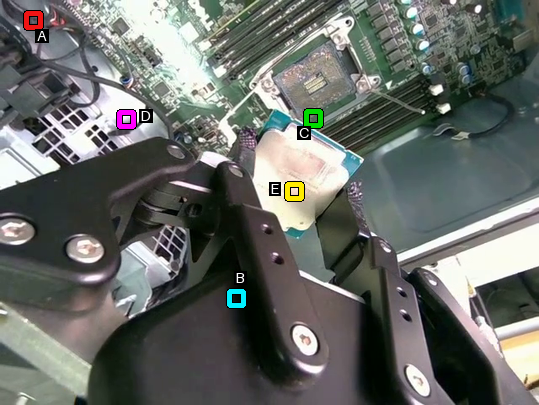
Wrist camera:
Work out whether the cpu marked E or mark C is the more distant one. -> mark C
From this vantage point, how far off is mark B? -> 7 centimeters
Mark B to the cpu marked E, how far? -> 8 centimeters
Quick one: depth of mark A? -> 26 centimeters
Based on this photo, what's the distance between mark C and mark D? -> 19 centimeters
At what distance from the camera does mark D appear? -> 34 centimeters
